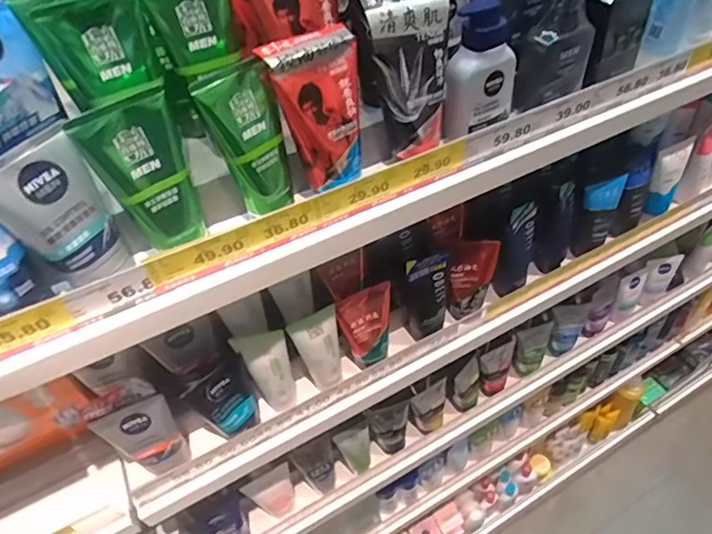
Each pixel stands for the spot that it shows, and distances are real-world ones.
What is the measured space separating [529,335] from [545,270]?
185 millimetres

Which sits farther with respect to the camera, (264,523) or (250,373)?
(264,523)

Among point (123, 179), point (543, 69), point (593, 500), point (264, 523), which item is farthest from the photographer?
point (593, 500)

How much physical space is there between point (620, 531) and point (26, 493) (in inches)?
62.51

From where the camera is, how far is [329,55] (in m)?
0.406

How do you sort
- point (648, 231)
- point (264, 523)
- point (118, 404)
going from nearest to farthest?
point (118, 404)
point (648, 231)
point (264, 523)

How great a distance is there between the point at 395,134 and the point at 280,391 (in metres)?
0.344

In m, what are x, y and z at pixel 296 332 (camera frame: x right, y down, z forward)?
(-0.067, 0.074, 0.606)

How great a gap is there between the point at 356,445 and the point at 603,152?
1.919 feet

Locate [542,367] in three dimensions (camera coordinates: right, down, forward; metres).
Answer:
(0.370, 0.199, 1.011)

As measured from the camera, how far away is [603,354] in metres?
1.131

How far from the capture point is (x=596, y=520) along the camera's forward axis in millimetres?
1563

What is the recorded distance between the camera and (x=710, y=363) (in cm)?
150.7

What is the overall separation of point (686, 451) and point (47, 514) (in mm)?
1658

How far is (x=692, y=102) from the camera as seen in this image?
65.3 centimetres

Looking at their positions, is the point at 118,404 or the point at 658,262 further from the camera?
the point at 658,262

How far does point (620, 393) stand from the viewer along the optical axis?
1.379m

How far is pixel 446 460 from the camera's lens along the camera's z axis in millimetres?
1126

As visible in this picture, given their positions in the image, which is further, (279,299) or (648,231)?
(648,231)

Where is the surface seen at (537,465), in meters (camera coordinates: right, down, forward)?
(0.508, 0.557, 1.431)

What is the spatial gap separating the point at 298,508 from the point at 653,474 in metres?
1.229

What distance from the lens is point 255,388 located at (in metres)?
0.641

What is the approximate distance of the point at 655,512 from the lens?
1.519m
